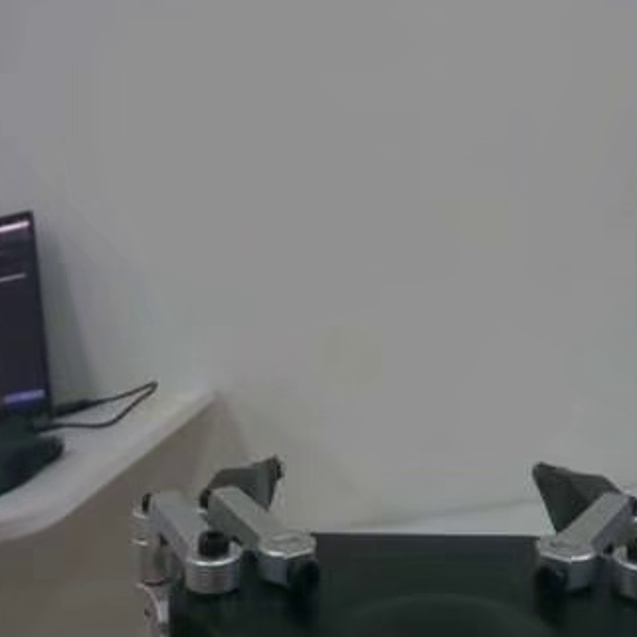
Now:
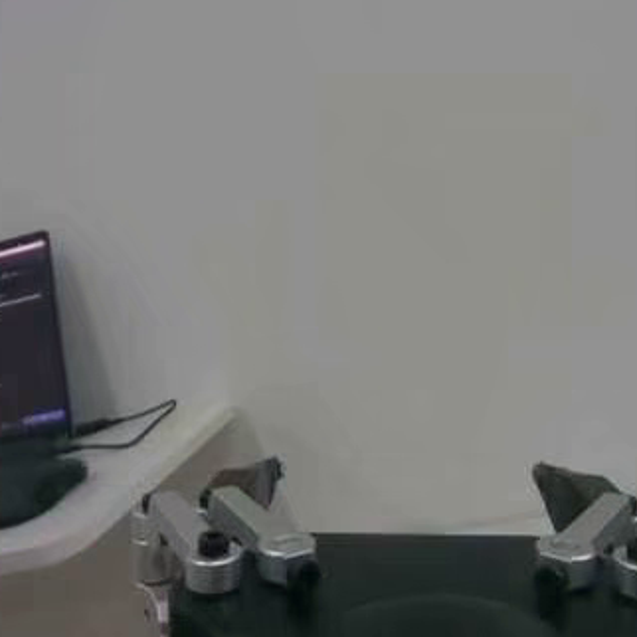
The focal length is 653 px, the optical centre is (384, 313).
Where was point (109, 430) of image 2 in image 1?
[89, 410]
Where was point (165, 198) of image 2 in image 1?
[150, 182]
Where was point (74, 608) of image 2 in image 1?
[50, 587]
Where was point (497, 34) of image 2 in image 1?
[483, 29]
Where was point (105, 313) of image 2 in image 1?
[88, 295]
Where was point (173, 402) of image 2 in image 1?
[153, 385]
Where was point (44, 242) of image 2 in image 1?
[28, 222]
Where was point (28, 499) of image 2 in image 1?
[3, 474]
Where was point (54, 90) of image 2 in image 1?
[42, 70]
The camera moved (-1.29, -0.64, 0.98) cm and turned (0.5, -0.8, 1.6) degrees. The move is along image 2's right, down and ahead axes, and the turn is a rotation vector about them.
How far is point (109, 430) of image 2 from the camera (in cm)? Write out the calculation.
Match in image 1: (89, 410)
Lens distortion: small
With the camera's turn undone = (89, 410) rotated by (-0.5, 0.8, -1.6) degrees = (102, 423)
Parallax in x = 102 − 109 = -7 px, too small to triangulate
Depth by eye ≈ 76.8 cm
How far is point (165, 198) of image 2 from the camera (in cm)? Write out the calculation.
Match in image 1: (150, 182)
Lens distortion: small
With the camera's turn undone = (150, 182) rotated by (-0.5, 0.8, -1.6) degrees = (157, 195)
Parallax in x = 157 − 165 = -8 px, too small to triangulate
Depth by eye ≈ 78.2 cm
